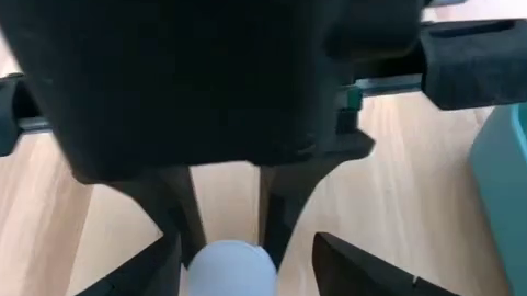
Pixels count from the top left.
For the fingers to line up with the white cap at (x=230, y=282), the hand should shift 0.5 centimetres to the left.
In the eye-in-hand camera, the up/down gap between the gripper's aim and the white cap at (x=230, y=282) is 0.6 centimetres down.
